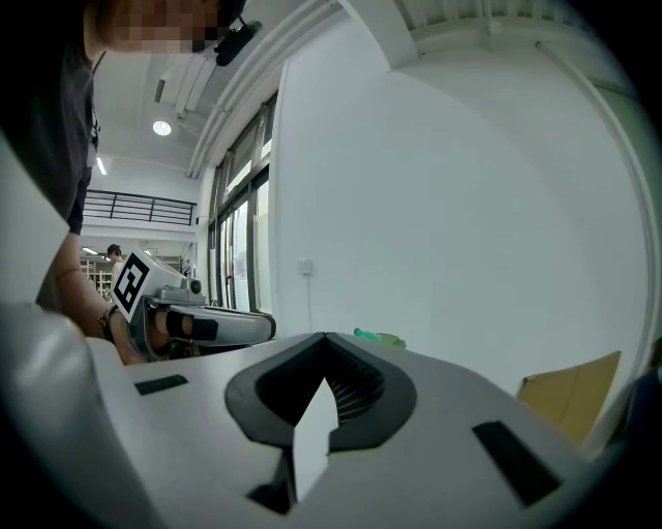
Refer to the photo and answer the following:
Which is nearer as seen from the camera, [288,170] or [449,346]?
[449,346]

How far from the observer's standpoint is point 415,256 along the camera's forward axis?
1.917 feet

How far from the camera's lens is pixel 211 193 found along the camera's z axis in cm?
388.3

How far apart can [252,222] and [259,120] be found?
2.182 meters

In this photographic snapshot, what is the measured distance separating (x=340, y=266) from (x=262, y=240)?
4.957ft

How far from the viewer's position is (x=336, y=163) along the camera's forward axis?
829 millimetres

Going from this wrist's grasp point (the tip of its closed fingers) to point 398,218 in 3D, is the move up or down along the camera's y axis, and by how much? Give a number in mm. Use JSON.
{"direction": "up", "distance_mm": 222}

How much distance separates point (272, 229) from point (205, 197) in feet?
14.383

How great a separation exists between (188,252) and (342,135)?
5962 mm

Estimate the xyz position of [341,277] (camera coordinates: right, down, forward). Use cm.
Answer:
(7.7, 10.1, 79.5)

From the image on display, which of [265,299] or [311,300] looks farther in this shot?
[265,299]

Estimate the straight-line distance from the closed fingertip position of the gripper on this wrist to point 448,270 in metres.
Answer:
0.614

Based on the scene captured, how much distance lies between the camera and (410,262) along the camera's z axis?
59.6 centimetres

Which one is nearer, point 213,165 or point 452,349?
point 452,349

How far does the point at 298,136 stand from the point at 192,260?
483.7 cm

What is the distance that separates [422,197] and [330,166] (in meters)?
0.559

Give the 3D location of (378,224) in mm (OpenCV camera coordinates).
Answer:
(233, -150, 685)

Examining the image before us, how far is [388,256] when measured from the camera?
0.652 m

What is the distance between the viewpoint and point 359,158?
29.22 inches

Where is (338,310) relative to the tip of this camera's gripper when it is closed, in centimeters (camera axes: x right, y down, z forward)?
(7.0, 22.6, 69.3)

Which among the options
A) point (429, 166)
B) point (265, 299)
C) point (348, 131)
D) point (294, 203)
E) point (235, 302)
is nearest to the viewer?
point (429, 166)

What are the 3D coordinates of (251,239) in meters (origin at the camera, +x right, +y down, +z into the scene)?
(-1.038, -0.257, 2.043)

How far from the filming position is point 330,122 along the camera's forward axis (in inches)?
34.12

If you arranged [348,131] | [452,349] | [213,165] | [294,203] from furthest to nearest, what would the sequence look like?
[213,165]
[294,203]
[348,131]
[452,349]

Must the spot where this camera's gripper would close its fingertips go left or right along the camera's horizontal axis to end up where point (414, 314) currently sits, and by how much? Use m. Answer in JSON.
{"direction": "right", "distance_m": 0.366}

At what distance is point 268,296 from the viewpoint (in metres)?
1.854

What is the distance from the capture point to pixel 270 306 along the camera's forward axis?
1822mm
